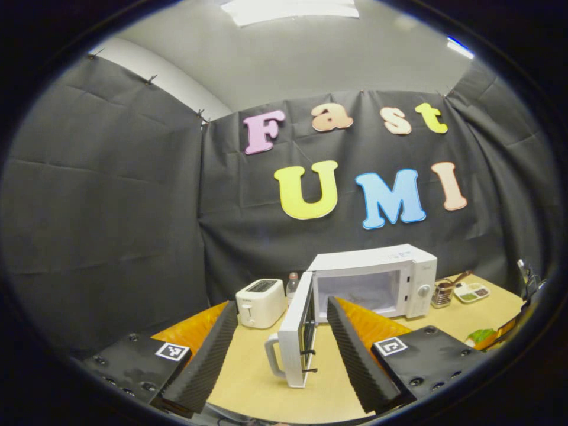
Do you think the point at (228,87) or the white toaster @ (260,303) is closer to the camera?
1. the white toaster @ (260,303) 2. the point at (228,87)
1

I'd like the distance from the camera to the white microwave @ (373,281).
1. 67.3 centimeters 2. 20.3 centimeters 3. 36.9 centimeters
1

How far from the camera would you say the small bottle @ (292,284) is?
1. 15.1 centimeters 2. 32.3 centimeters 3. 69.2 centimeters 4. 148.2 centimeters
3

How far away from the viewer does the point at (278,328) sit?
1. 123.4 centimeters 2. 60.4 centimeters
2

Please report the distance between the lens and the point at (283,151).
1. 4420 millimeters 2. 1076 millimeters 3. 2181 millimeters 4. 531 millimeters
2

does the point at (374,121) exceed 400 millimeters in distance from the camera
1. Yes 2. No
1

